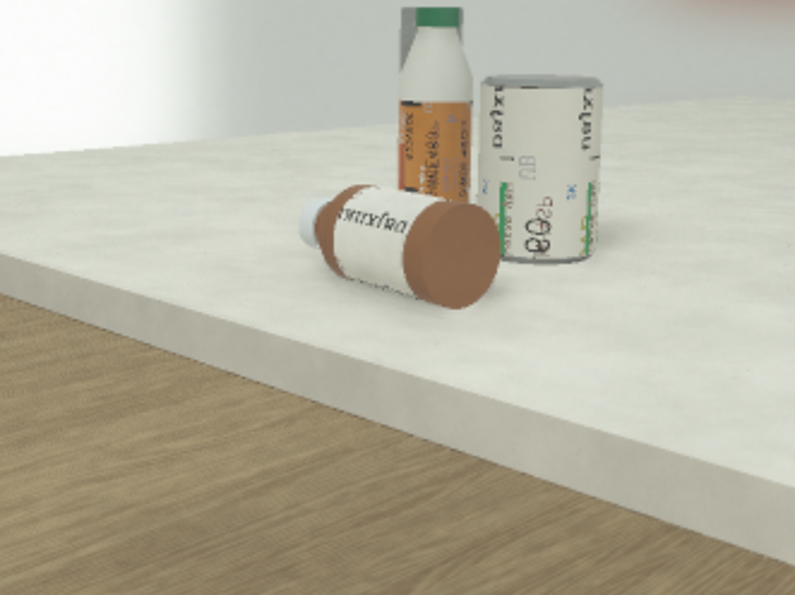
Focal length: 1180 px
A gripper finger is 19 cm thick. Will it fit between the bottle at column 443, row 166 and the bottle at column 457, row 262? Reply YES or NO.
NO

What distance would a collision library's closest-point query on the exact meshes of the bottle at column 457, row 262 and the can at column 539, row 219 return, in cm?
7 cm

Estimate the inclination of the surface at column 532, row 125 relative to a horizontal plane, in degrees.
90 deg

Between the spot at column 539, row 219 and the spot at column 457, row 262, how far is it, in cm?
12 cm

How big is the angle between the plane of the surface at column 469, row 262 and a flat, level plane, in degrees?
90 deg

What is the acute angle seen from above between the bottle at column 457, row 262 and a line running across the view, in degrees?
50 deg

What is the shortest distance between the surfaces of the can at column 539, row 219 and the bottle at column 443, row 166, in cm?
3 cm

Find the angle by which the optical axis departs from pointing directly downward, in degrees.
77 deg

